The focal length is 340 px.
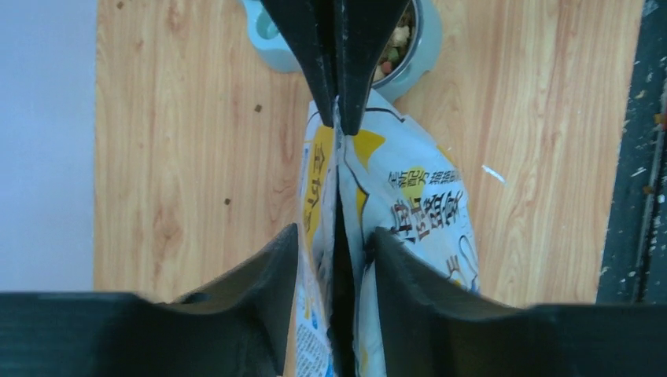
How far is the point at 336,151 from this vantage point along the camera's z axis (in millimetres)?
132

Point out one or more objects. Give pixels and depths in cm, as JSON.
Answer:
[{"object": "bag", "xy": [417, 196], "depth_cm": 18.5}]

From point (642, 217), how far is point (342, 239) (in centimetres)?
37.0

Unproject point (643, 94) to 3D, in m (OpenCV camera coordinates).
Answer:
(0.305, -0.098, 0.338)

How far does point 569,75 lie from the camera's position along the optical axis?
34.1 centimetres

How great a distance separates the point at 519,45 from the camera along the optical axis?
35.3 cm

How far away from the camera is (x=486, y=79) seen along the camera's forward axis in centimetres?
36.5

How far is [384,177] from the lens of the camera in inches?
6.45

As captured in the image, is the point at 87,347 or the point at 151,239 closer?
the point at 87,347

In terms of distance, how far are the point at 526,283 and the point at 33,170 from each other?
0.65 metres

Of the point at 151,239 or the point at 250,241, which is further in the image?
the point at 151,239

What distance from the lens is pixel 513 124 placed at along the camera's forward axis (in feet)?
1.18

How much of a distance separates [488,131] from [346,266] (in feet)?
0.97

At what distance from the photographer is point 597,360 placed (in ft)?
0.10

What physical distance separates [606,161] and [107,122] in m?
0.67

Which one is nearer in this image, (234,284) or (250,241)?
(234,284)

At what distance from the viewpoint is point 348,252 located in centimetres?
13.9

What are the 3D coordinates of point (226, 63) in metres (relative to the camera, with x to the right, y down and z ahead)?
(-0.153, -0.175, 0.459)
